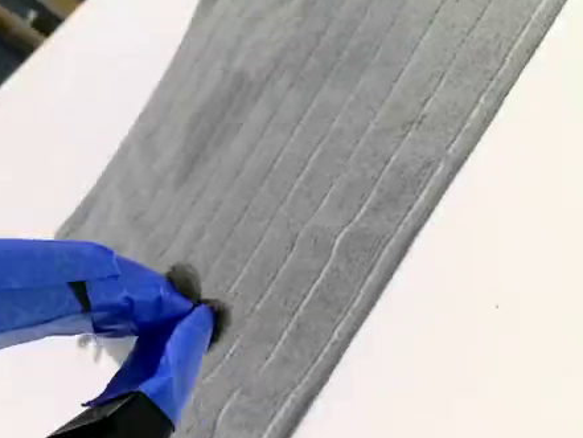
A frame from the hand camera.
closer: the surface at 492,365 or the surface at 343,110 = the surface at 492,365
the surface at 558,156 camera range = 21.1 cm
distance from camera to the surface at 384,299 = 23.1 cm
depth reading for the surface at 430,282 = 22.2 cm
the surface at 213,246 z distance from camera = 29.8 cm
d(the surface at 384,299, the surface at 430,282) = 1.9 cm
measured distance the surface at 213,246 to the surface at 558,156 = 15.9 cm
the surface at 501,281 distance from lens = 20.6 cm
